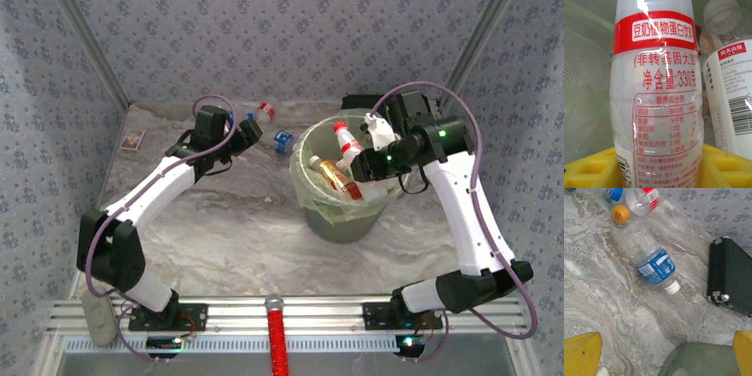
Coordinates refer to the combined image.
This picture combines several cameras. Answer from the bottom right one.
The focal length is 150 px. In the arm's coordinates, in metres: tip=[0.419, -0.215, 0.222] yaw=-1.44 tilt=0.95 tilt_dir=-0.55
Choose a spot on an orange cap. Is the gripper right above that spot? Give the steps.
Orange cap: pixel (621, 213)
Spot straight below the gripper: (582, 327)
Error right in the picture ≈ 0.029 m
Error up in the picture ≈ 0.192 m
Picture right, in the arm's axes = (cos(yaw), sin(yaw)) = (cos(-1.44), sin(-1.44)) = (0.130, -0.991)
Picture up, in the arm's axes = (-sin(yaw), cos(yaw)) = (0.991, 0.130)
Move = error right × picture right + error up × picture up = 0.029 × (0.130, -0.991) + 0.192 × (0.991, 0.130) = (0.194, -0.004) m
Target = tip + move = (0.419, -0.215) + (0.194, -0.004) = (0.613, -0.219) m
Length of the move = √(0.194² + (-0.004)²) = 0.194 m
Lined up (within 0.02 m)? 0.194 ≥ 0.02, so no
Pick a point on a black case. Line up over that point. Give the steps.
Black case: pixel (737, 276)
Spot straight below the gripper: (582, 327)
Error right in the picture ≈ 0.396 m
Error up in the picture ≈ 0.140 m
Picture right, in the arm's axes = (cos(yaw), sin(yaw)) = (cos(-1.44), sin(-1.44)) = (0.130, -0.991)
Picture up, in the arm's axes = (-sin(yaw), cos(yaw)) = (0.991, 0.130)
Move = error right × picture right + error up × picture up = 0.396 × (0.130, -0.991) + 0.140 × (0.991, 0.130) = (0.190, -0.374) m
Target = tip + move = (0.419, -0.215) + (0.190, -0.374) = (0.609, -0.589) m
Length of the move = √(0.190² + (-0.374)²) = 0.419 m
Lined up before moving (within 0.02 m)? 0.419 ≥ 0.02, so no
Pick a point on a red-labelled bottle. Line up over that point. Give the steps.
Red-labelled bottle: pixel (641, 199)
Spot straight below the gripper: (582, 327)
Error right in the picture ≈ 0.061 m
Error up in the picture ≈ 0.232 m
Picture right, in the arm's axes = (cos(yaw), sin(yaw)) = (cos(-1.44), sin(-1.44)) = (0.130, -0.991)
Picture up, in the arm's axes = (-sin(yaw), cos(yaw)) = (0.991, 0.130)
Move = error right × picture right + error up × picture up = 0.061 × (0.130, -0.991) + 0.232 × (0.991, 0.130) = (0.238, -0.030) m
Target = tip + move = (0.419, -0.215) + (0.238, -0.030) = (0.657, -0.245) m
Length of the move = √(0.238² + (-0.030)²) = 0.240 m
Lined up before moving (within 0.02 m)? 0.240 ≥ 0.02, so no
